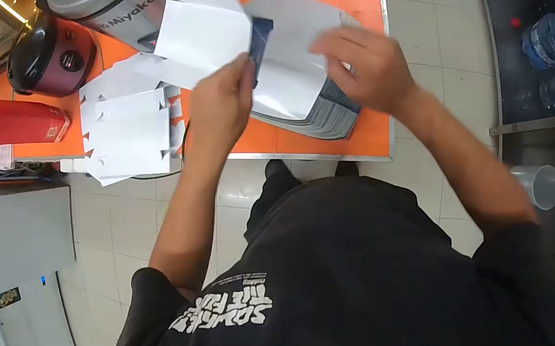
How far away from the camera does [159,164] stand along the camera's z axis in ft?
2.348

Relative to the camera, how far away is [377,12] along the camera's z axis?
605 mm

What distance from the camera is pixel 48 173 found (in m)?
1.701

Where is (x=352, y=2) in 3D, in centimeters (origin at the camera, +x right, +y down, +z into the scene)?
(18.9, -42.4, 61.6)

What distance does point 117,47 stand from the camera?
1.184 metres

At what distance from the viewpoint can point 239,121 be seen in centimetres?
34.4

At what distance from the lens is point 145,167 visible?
28.57 inches

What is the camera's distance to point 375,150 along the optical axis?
638 millimetres

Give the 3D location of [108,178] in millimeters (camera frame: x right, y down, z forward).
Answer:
(-500, 13, 759)

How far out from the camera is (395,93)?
10.88 inches

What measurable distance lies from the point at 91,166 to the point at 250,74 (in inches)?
27.12

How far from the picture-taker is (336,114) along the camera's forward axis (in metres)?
0.563

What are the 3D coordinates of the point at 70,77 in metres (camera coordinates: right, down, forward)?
(-0.640, -0.304, 0.707)
